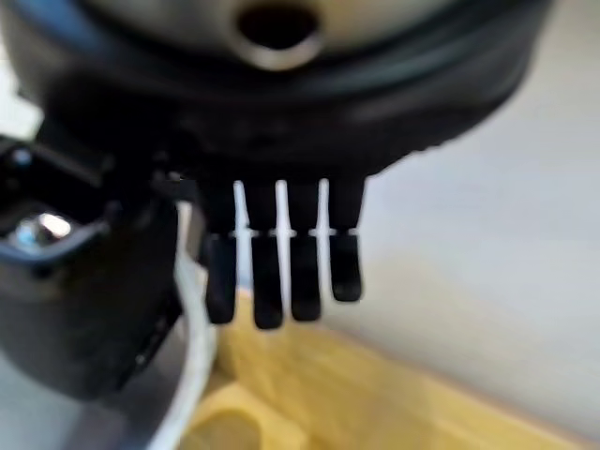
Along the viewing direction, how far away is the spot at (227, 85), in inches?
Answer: 1.8 inches
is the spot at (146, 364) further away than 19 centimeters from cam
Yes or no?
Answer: No
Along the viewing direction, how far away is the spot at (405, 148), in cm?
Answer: 6.2 centimeters
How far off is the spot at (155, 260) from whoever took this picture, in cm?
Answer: 7.2 centimeters
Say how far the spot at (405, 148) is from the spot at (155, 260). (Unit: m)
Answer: 0.066 meters
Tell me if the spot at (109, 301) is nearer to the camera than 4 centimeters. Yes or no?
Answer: No
